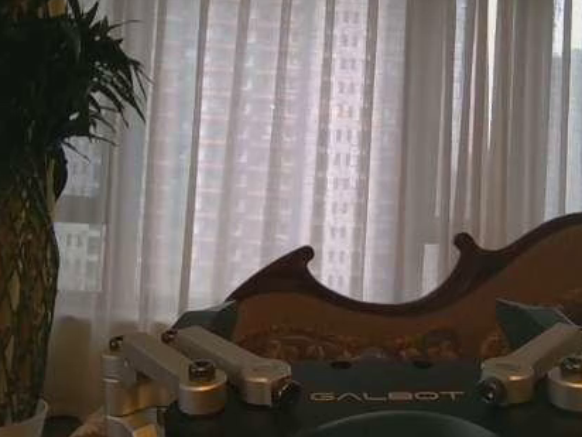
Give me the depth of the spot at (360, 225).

2.54 m.

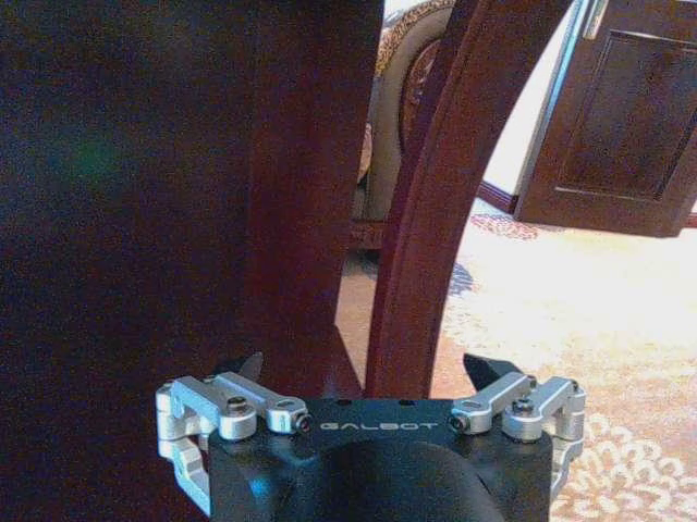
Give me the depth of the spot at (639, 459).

0.76 m.

